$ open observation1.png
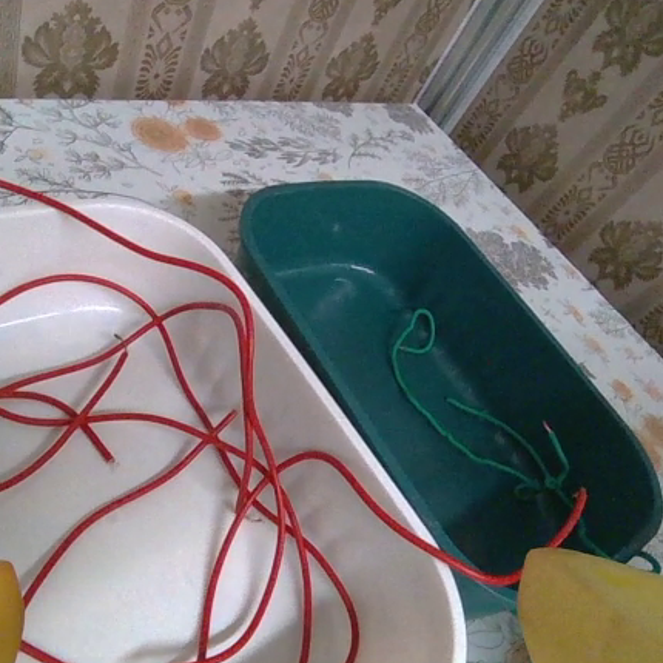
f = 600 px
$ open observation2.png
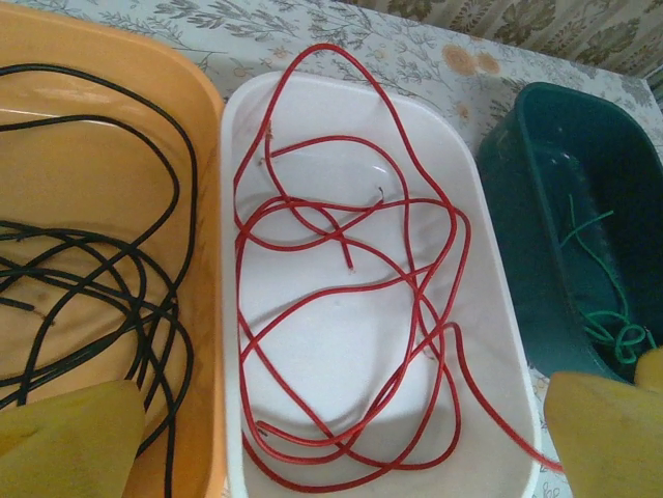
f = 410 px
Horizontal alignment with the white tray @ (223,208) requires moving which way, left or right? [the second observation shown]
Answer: left
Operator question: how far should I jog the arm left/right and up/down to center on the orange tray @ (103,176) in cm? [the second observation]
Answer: 13.5 centimetres to the left; 0.9 centimetres up
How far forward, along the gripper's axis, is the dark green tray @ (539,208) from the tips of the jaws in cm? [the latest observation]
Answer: 19.1 centimetres
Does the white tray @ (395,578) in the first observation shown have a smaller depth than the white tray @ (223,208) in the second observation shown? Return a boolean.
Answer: false
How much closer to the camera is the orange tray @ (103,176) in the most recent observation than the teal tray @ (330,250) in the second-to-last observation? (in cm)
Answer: 16.3 centimetres
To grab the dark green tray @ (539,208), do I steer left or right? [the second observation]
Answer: right
